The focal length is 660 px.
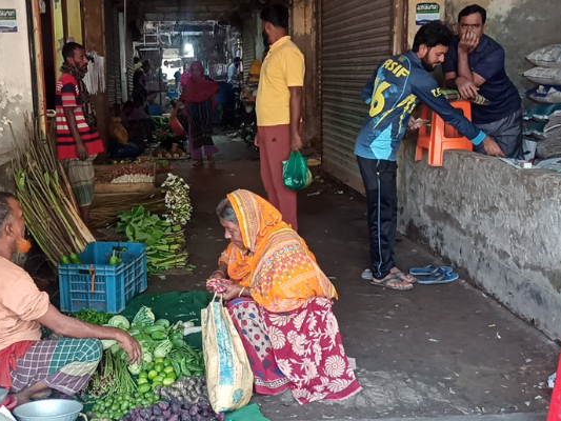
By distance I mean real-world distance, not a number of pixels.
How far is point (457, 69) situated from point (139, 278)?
3058 mm

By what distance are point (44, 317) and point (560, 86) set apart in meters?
4.25

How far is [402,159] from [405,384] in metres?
3.29

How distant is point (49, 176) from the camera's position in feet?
16.8

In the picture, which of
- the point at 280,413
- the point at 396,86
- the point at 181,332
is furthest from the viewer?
the point at 396,86

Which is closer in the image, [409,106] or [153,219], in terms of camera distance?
[409,106]

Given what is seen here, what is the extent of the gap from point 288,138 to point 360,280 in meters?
1.35

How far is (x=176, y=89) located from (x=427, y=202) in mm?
26316

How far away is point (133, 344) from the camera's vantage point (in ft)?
10.8

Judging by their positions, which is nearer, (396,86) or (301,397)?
(301,397)

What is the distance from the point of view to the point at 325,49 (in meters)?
9.34

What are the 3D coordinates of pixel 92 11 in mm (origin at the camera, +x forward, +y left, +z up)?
(10855, 3027, 3211)

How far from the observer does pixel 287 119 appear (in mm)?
5554

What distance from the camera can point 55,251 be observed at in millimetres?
4834

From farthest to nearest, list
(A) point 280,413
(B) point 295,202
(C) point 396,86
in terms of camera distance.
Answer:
1. (B) point 295,202
2. (C) point 396,86
3. (A) point 280,413

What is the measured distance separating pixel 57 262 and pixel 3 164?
78 cm

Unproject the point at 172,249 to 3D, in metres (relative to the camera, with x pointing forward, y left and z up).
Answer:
(5.72, 0.92, -0.34)

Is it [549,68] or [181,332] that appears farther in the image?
[549,68]

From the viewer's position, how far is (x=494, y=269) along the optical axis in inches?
181

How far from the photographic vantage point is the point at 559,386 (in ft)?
8.81

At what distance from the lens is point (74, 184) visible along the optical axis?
20.0 feet

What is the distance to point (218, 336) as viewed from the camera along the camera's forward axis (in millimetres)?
3155

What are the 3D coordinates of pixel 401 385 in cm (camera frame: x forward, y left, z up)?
(342, -63, -91)
